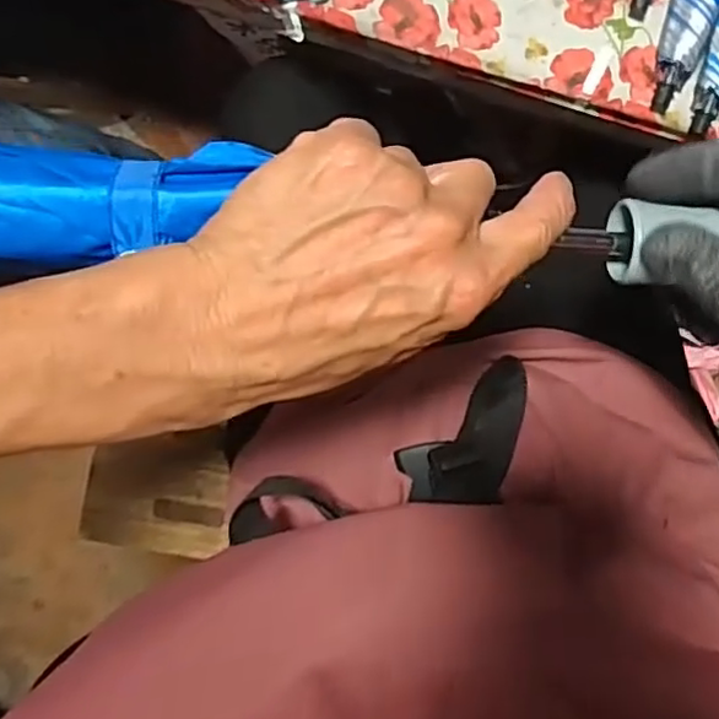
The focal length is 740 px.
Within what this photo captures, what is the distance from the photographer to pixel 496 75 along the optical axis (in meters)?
0.51

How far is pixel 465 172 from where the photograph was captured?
279mm

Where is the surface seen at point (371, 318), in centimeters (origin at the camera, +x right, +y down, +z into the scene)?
(0.6, -1.7, 25.3)

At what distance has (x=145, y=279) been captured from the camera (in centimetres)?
24.5

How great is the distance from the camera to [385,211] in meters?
0.25

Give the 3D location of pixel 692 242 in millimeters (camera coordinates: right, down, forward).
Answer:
(133, -47, 274)

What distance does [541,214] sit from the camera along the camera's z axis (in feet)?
0.92

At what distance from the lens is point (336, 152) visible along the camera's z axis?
244mm

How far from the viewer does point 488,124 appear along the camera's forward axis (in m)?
1.00

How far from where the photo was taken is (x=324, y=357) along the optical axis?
25.9 cm

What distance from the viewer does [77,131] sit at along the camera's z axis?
41.30 inches

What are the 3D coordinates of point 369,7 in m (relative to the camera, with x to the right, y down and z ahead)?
(0.008, -0.266, 0.520)
